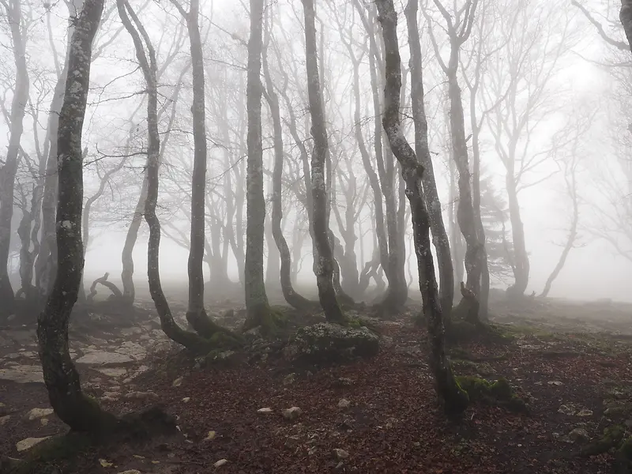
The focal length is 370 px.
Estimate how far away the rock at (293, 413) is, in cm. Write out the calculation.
Edges: (283, 416), (301, 409)
Real size ≈ 29.5 cm
Size in the image = √((301 - 283)² + (416 - 409)²) = 19 px
Depth = focal length × real size / size in the image = 370 × 29.5 / 19 = 574.5 cm
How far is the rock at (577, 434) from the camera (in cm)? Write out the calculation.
Edges: (568, 435), (589, 435)
Real size ≈ 25.5 cm
Size in the image = 589 - 568 = 21 px
Depth = focal length × real size / size in the image = 370 × 25.5 / 21 = 449.3 cm
